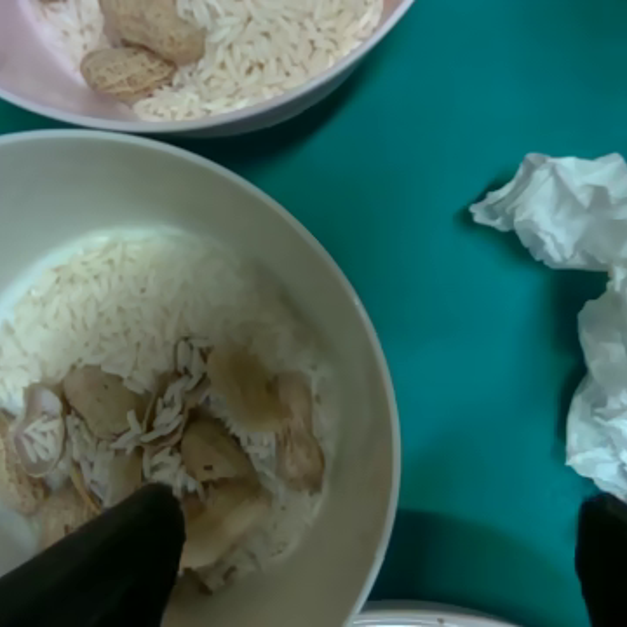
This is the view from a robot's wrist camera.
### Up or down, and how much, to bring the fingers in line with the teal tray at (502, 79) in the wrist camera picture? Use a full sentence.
According to the wrist camera, the teal tray sits relative to the claw's center line at 6.2 centimetres up.

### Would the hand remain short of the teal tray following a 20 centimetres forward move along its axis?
nope

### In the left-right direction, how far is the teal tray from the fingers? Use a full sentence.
Taken left-right from the claw, the teal tray is located 3.3 centimetres to the right.

